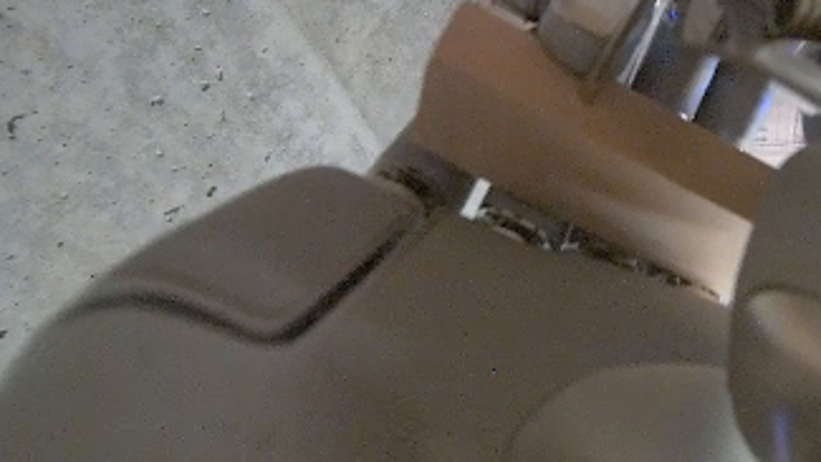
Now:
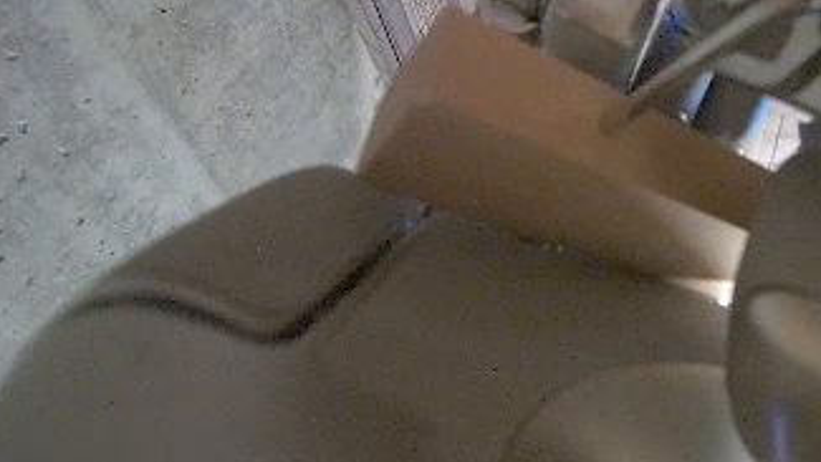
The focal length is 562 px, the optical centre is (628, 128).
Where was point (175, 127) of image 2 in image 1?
[332, 73]
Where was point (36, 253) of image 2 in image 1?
[238, 184]
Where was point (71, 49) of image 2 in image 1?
[249, 4]
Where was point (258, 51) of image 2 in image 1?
[393, 1]
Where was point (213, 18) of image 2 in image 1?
out of view
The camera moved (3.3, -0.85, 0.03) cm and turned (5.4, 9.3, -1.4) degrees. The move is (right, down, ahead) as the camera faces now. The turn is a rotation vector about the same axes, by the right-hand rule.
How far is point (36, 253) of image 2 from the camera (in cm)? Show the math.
Match in image 1: (238, 184)
Lens distortion: small, but non-square pixels can throw off triangulation
Depth ~ 47.7 cm
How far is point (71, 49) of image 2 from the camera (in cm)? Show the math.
Match in image 1: (249, 4)
Lens distortion: small, but non-square pixels can throw off triangulation
Depth ~ 48.1 cm
